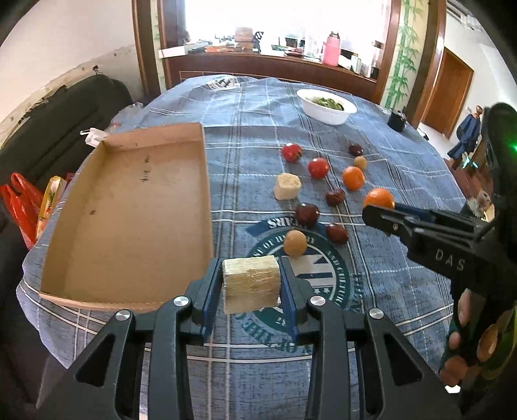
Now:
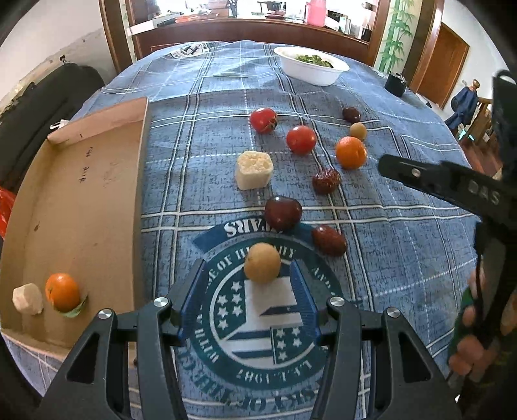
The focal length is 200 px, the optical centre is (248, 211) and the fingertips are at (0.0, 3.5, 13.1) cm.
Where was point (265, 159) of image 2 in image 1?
[295, 179]
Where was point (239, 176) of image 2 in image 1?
[277, 190]
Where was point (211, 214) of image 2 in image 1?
[257, 213]
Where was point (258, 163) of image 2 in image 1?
[291, 182]
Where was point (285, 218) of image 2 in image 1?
[309, 218]
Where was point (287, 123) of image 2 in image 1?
[308, 156]
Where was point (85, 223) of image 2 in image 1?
[152, 212]
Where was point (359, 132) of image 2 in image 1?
[361, 163]
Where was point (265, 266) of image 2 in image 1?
[297, 246]
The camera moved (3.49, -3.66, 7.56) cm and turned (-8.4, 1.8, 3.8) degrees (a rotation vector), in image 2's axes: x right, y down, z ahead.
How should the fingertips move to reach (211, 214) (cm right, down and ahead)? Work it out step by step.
Same point in image 1: (257, 213)
Lens distortion: small
Without the rotation = (257, 213) rotated by (8.4, -1.8, -3.8) degrees = (250, 183)
Parallax in x = 250 − 211 = 39 px
Pixels from centre = 250 − 248 = 2 px
Depth = (focal length × move right − pixels from centre × move ahead) ÷ parallax = (200 × 3.49 − 2 × 7.56) ÷ 39 = (698 − 15.12) ÷ 39 = 682.88 ÷ 39 = 17.5 cm
Right of the camera = (x − centre x) × depth ÷ focal length = (211 − 248) × 17.5 ÷ 200 = -3.2 cm
Down from the camera = (y − centre y) × depth ÷ focal length = (214 − 211) × 17.5 ÷ 200 = 0.3 cm
From the fingertips = (right, down, depth) − fingertips = (-3.2, 0.3, 17.5) − (0.0, 3.5, 13.1) = (-3.2, -3.2, 4.4) cm
Between the fingers? no
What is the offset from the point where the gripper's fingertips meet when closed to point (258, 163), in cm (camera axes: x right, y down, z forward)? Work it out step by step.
Same point in image 1: (291, 182)
Lens distortion: small
Without the rotation = (291, 182) rotated by (8.4, -1.8, -3.8) degrees = (283, 149)
Parallax in x = 283 − 258 = 25 px
Pixels from centre = 283 − 248 = 35 px
Depth = (focal length × move right − pixels from centre × move ahead) ÷ parallax = (200 × 3.49 − 35 × 7.56) ÷ 25 = (698 − 264.6) ÷ 25 = 433.4 ÷ 25 = 17.3 cm
Right of the camera = (x − centre x) × depth ÷ focal length = (258 − 248) × 17.3 ÷ 200 = 0.9 cm
Down from the camera = (y − centre y) × depth ÷ focal length = (163 − 211) × 17.3 ÷ 200 = -4.2 cm
From the fingertips = (right, down, depth) − fingertips = (0.9, -4.2, 17.3) − (0.0, 3.5, 13.1) = (0.9, -7.7, 4.2) cm
Between the fingers? no
